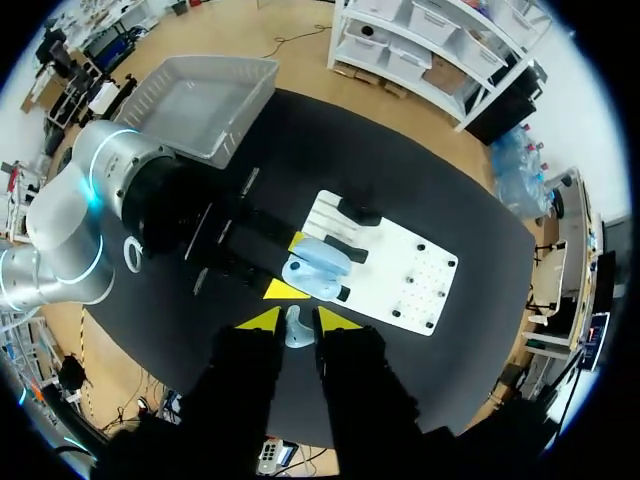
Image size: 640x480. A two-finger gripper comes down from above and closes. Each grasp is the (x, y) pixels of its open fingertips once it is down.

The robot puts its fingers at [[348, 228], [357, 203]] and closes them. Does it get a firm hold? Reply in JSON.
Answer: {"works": true}

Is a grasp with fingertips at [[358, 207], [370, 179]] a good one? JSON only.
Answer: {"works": false, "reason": "finger_hits_object"}

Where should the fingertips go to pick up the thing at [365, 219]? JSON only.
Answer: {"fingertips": [[349, 229], [360, 203]]}

